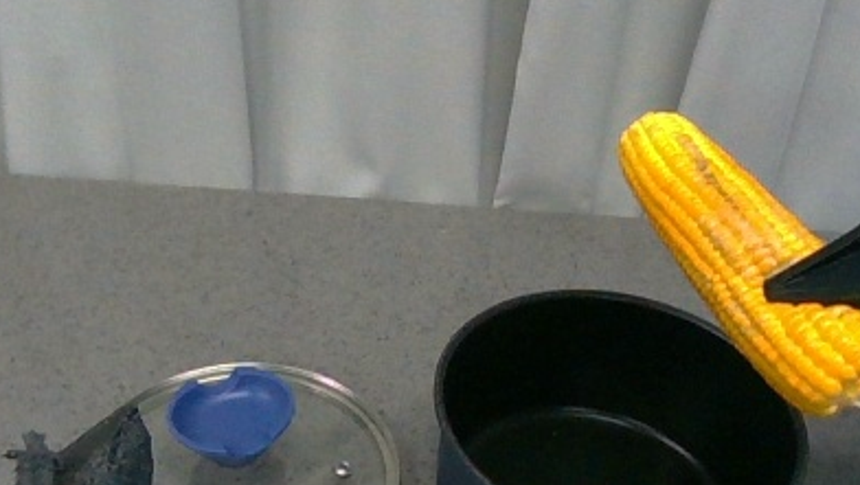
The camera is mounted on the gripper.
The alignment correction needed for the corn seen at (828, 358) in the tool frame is 12.5 cm right and 10.4 cm down.
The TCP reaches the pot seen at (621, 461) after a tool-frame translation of 9.6 cm right, 25.9 cm down and 28.6 cm forward.
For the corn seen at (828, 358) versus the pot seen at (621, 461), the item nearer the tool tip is the corn.
